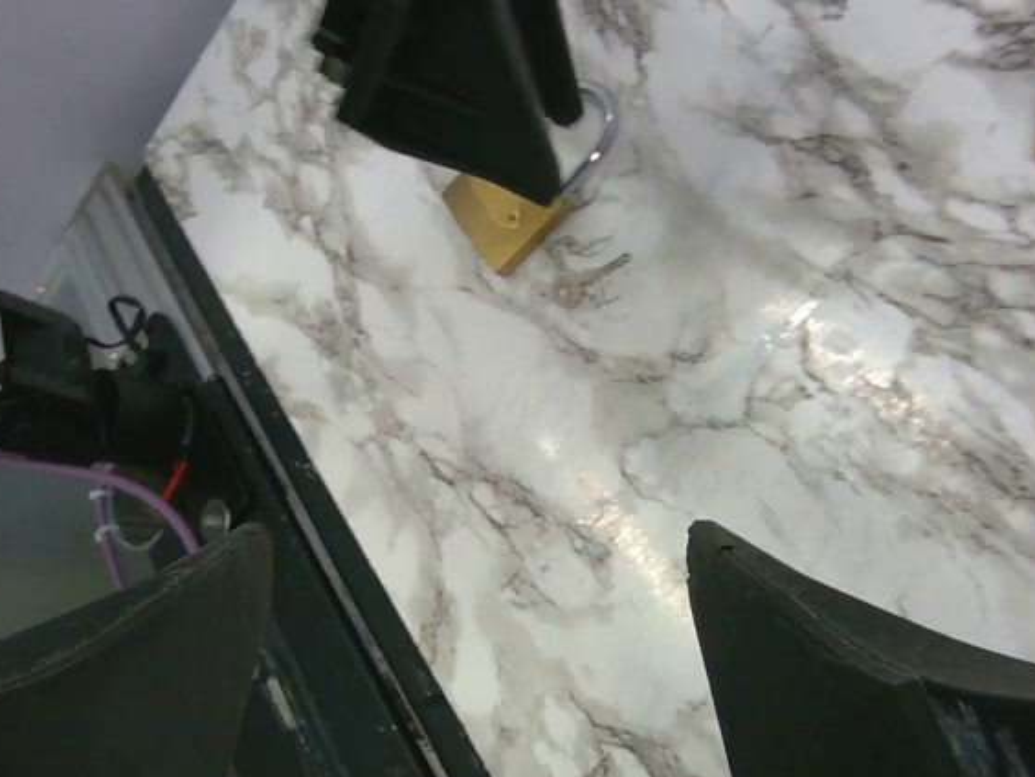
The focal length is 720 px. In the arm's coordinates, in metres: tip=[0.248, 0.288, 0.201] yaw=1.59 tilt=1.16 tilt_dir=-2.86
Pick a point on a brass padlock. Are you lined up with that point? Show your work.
Brass padlock: pixel (507, 225)
Spot straight below the gripper: (720, 569)
Error right in the picture ≈ -0.091 m
Error up in the picture ≈ 0.177 m
Picture right, in the arm's axes = (cos(yaw), sin(yaw)) = (cos(1.59), sin(1.59)) = (-0.019, 1.000)
Picture up, in the arm's axes = (-sin(yaw), cos(yaw)) = (-1.000, -0.019)
Move = error right · picture right + error up · picture up = -0.091 · (-0.019, 1.000) + 0.177 · (-1.000, -0.019) = (-0.175, -0.094) m
New position = tip + move = (0.248, 0.288) + (-0.175, -0.094) = (0.073, 0.194) m
Length of the move = √((-0.175)² + (-0.094)²) = 0.199 m
Lined up (within 0.02 m)? 0.199 ≥ 0.02, so no
